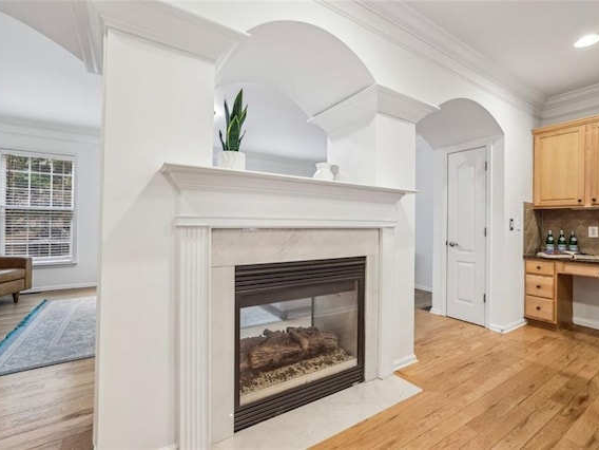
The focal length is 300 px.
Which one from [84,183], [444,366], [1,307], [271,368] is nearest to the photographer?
[271,368]

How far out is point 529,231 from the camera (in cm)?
353

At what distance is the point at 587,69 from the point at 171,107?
13.0 feet

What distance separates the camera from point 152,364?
143cm

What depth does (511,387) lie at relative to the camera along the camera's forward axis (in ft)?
6.84

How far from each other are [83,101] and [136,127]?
363 centimetres

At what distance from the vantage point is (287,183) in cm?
169

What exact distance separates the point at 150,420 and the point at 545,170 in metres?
4.37

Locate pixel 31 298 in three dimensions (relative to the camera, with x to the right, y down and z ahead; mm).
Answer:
(-3990, 1091, 4584)

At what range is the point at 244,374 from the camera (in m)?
1.80

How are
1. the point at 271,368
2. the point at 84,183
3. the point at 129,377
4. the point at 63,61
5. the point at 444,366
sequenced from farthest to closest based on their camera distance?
the point at 84,183
the point at 63,61
the point at 444,366
the point at 271,368
the point at 129,377

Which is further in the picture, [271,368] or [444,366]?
[444,366]

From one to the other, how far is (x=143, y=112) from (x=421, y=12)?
2110mm

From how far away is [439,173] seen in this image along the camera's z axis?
3816 millimetres

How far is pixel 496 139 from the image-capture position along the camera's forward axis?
3246 mm

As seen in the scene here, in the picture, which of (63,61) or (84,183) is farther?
(84,183)

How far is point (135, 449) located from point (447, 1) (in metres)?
3.26

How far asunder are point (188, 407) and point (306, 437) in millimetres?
634

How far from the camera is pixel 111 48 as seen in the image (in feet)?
4.47

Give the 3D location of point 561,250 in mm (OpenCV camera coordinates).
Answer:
(3058, 301, 3431)

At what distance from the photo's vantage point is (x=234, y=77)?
92.0 inches

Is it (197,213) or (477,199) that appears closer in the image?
(197,213)

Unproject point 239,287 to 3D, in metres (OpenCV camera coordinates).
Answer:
(-0.33, 0.35, 1.67)
